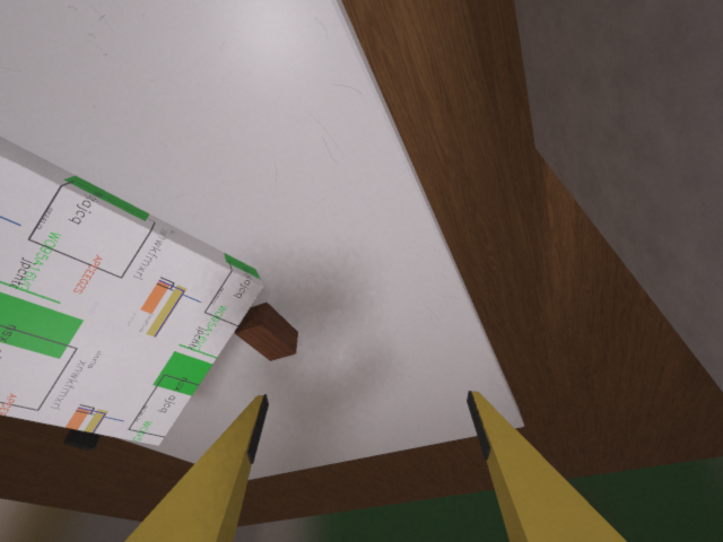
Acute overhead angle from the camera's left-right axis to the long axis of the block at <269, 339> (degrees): 66
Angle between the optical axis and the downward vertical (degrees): 46
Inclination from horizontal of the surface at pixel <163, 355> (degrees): 33
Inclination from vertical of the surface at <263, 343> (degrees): 90
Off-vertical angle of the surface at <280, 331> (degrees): 1
